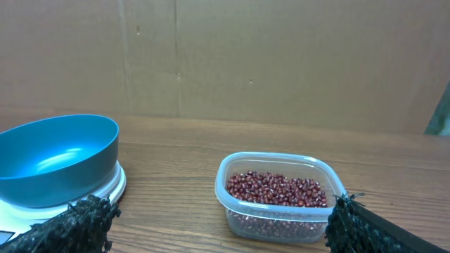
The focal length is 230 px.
side offset from the fingertips to the bowl at (58, 150) ... 273 mm to the left.
sideways move to the scale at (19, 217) ... 250 mm to the left.
Wrist-cam up/down from the gripper's centerline toward the scale ... Down.
